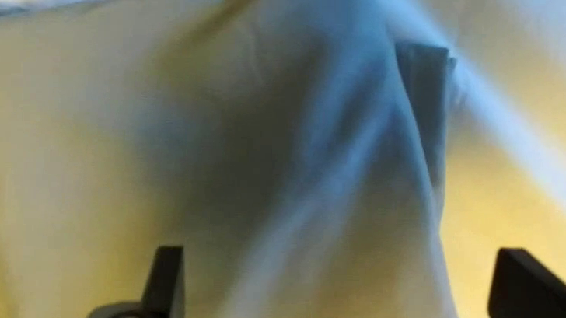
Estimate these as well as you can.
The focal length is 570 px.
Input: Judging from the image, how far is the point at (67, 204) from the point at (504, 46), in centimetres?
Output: Approximately 19.3 centimetres
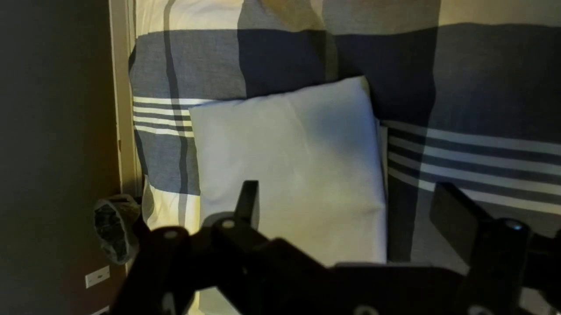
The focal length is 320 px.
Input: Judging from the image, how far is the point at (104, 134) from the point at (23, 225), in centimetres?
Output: Approximately 46.7 centimetres
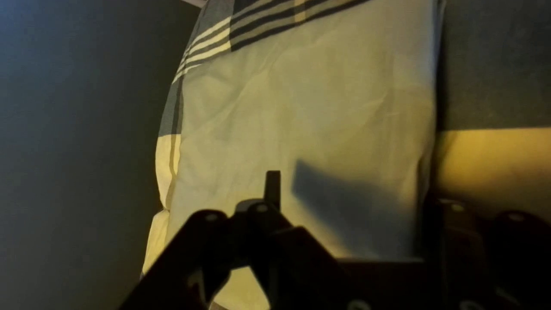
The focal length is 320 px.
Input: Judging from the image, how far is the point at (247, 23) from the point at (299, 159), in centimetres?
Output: Approximately 13.3 centimetres
